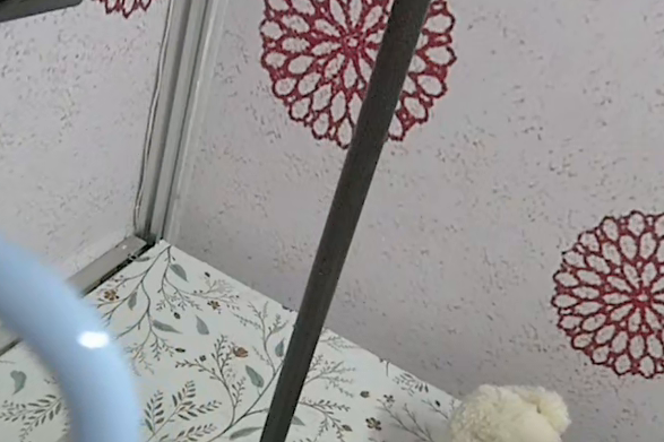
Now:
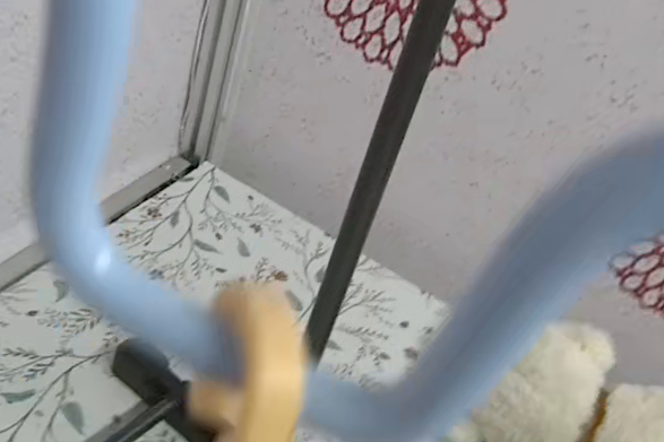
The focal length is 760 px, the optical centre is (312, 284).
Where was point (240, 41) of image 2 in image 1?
[191, 122]
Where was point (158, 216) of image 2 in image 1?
[116, 298]
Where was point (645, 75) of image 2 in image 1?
[580, 144]
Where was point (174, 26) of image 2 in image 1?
[125, 112]
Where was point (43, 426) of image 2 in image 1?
out of view
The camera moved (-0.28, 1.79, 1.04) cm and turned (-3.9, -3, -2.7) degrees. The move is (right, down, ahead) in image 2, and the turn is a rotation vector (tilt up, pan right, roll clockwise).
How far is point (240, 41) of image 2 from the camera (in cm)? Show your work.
In image 1: (191, 122)
Lens distortion: small, but non-square pixels can throw off triangulation
Depth: about 87.8 cm
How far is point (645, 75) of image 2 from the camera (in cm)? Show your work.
In image 1: (580, 144)
Lens distortion: small, but non-square pixels can throw off triangulation
Depth: about 70.9 cm
